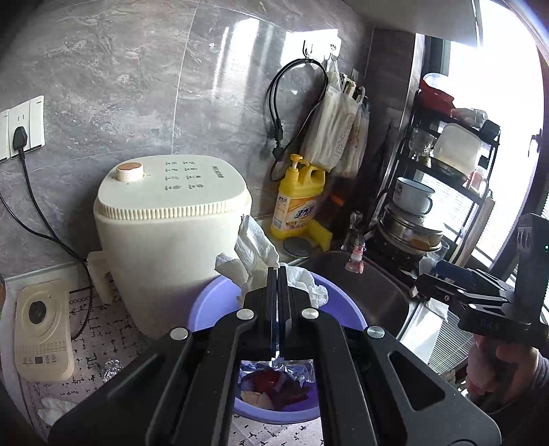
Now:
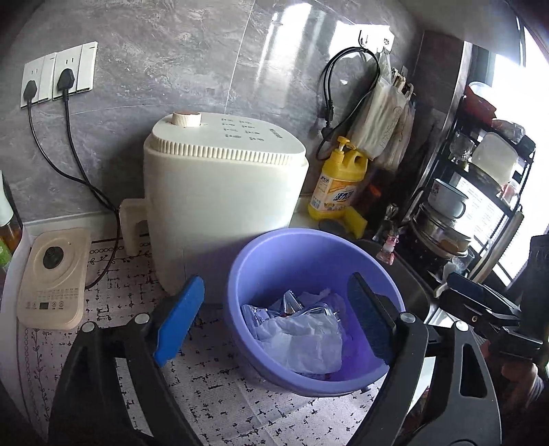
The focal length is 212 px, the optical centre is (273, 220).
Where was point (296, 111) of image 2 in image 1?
[244, 136]
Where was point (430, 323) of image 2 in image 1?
[410, 322]
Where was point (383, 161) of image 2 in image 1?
[341, 170]
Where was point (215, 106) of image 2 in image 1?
[162, 145]
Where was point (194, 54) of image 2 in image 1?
[135, 95]
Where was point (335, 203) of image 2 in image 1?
[297, 220]
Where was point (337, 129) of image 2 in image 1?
[289, 146]
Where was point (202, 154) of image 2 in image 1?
[142, 217]
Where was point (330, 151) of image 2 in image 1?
[284, 170]
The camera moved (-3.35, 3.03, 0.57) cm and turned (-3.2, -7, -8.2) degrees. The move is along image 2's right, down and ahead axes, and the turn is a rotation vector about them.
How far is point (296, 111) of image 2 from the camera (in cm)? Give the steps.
In image 1: (244, 136)
Lens distortion: too large to triangulate
Depth by eye ≈ 42.9 cm
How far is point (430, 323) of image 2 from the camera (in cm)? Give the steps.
In image 1: (410, 322)
Lens distortion: too large to triangulate
Depth by eye ≈ 36.7 cm
